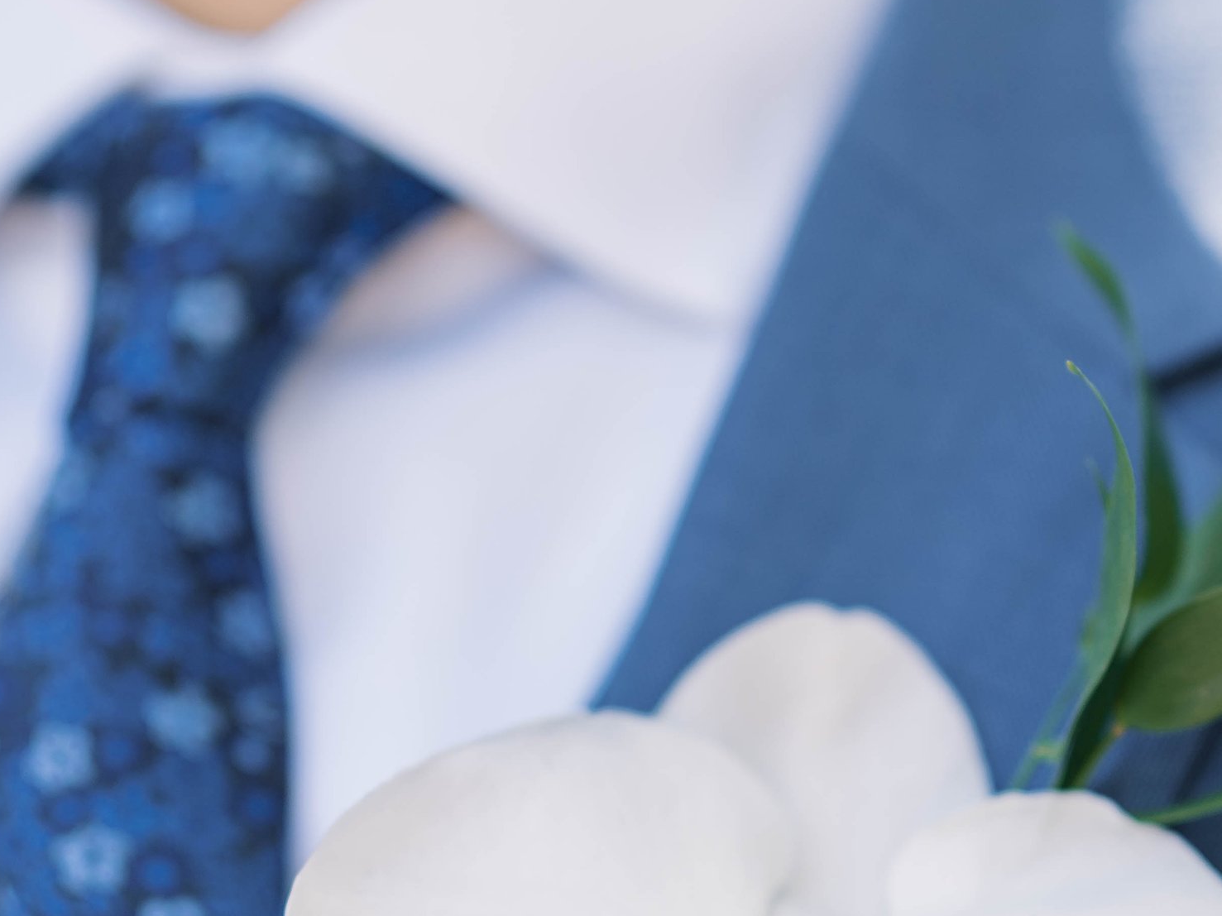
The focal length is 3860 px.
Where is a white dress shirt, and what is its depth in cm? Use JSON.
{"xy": [376, 447], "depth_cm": 46.5}
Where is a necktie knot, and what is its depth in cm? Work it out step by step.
Pixel: (221, 239)
Edge pixels: (97, 307), (379, 152)
Span in pixels = √((379 - 97)² + (307 - 152)²) = 322 px
True span ≈ 3.9 cm
Distance from the camera = focal length · true span / span in pixels = 3860 · 3.9 / 322 = 46.8 cm
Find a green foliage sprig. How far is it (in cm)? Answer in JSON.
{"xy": [1219, 596], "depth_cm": 38.0}
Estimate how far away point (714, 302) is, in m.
0.458
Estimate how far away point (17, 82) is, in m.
0.488
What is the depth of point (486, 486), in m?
0.459
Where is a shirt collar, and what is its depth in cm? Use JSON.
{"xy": [500, 9], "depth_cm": 46.6}
